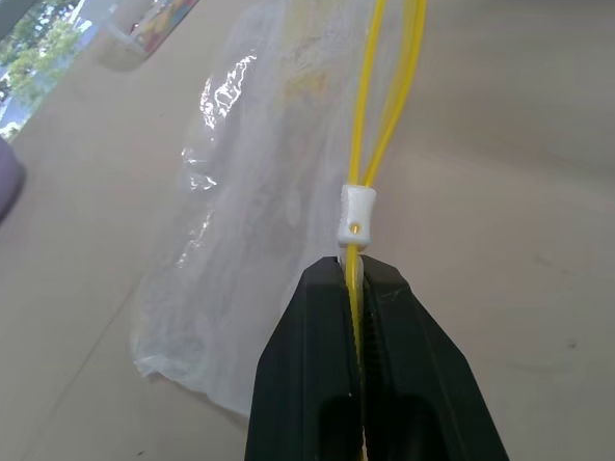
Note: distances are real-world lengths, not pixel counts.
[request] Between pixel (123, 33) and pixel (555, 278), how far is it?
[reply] 398 mm.
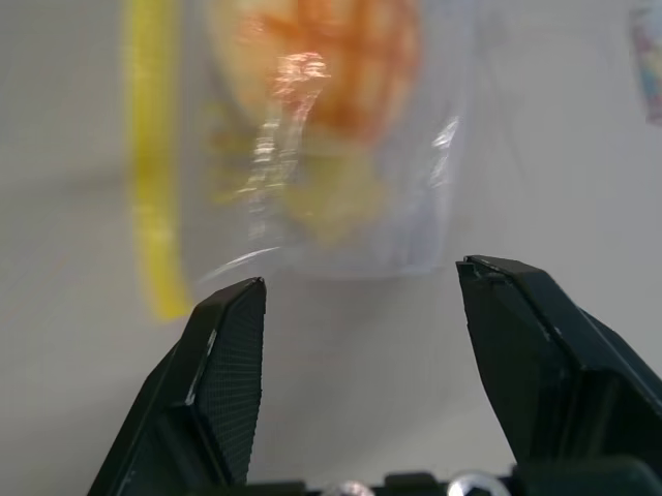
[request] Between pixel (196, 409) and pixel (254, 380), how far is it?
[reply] 31 mm.
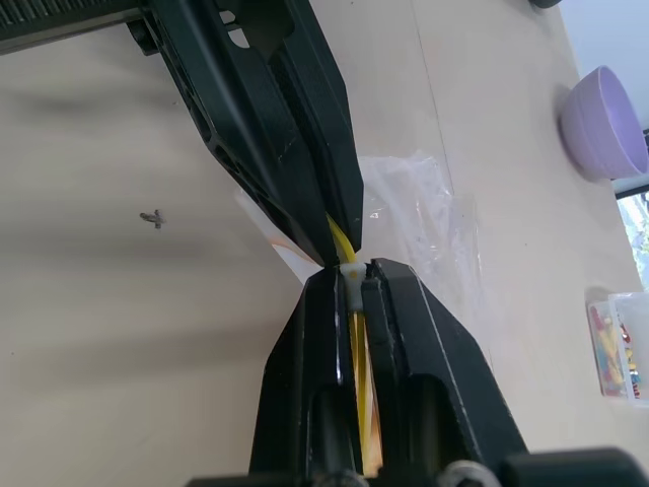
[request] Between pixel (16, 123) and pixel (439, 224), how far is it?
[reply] 205 mm.
